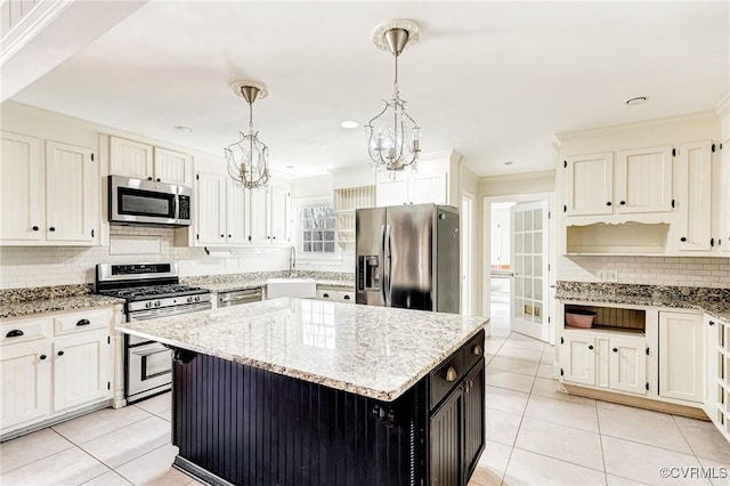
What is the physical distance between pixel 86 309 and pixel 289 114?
7.43 ft

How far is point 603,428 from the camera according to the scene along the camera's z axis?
2.78m

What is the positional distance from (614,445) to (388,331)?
1955mm

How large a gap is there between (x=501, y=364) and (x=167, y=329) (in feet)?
11.8

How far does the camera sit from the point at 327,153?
4.26 meters

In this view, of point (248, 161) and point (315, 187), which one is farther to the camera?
point (315, 187)

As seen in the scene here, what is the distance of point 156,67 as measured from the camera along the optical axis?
2.24 m

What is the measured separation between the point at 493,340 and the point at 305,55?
4.59 metres

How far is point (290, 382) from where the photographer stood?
1698mm

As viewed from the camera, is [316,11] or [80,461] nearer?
[316,11]

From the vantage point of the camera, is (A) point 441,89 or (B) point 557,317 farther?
(B) point 557,317

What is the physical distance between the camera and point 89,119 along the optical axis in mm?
3139

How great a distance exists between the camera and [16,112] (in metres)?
2.78

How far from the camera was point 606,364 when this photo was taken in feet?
10.6

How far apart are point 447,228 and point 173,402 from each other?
2.84 metres

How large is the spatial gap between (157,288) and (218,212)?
3.54 ft

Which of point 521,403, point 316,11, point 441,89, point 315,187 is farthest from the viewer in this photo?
point 315,187

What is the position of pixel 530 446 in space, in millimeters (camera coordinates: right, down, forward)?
(1137, 1395, 2514)

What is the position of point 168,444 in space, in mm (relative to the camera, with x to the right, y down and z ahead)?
(-1364, 1396, 2543)

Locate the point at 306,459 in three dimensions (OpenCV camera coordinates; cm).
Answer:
(-27, 98, 166)

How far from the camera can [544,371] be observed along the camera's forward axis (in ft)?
13.1

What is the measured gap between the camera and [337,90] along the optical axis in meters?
2.57

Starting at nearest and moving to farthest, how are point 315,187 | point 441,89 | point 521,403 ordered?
point 441,89 < point 521,403 < point 315,187
